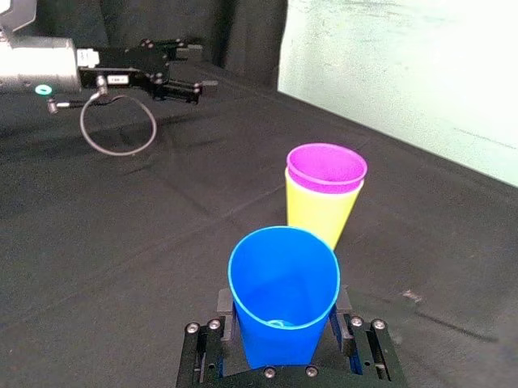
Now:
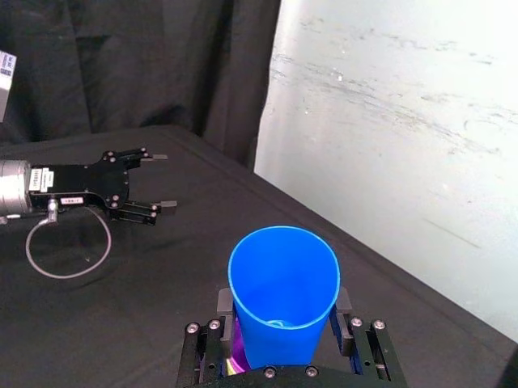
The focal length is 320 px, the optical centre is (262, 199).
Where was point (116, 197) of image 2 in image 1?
[159, 74]
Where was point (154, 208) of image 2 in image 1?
[196, 85]
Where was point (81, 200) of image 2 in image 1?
[126, 80]
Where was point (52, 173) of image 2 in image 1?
[96, 53]
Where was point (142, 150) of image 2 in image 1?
[177, 41]
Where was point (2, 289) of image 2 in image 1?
[61, 175]
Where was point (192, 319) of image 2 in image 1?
[239, 192]
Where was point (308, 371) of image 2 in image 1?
on the gripper
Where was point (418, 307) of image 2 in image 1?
[457, 182]
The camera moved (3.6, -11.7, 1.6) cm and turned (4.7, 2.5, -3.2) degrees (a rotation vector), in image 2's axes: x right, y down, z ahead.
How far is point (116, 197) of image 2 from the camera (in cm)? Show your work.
Match in image 1: (159, 74)
Lens distortion: small
Without the rotation = (159, 74) rotated by (-4.7, -2.5, 3.2) degrees = (153, 96)
Disparity in y = 96 - 197 = -101 px
Pixels from centre = 96 - 199 = -103 px
Depth = (focal length * move down - pixels from centre * move ahead) / disparity = (320 * (-11.7) - (-103) * 1.6) / (-101) = (-3744 - (-164.8)) / (-101) = -3579.2 / (-101) = 35.4 cm
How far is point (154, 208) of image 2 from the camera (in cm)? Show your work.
Match in image 1: (196, 85)
Lens distortion: small
Without the rotation = (196, 85) rotated by (-4.7, -2.5, 3.2) degrees = (189, 109)
Disparity in y = 109 - 208 = -99 px
Pixels from centre = 109 - 199 = -90 px
Depth = (focal length * move down - pixels from centre * move ahead) / disparity = (320 * (-11.7) - (-90) * 1.6) / (-99) = (-3744 - (-144)) / (-99) = -3600 / (-99) = 36.4 cm
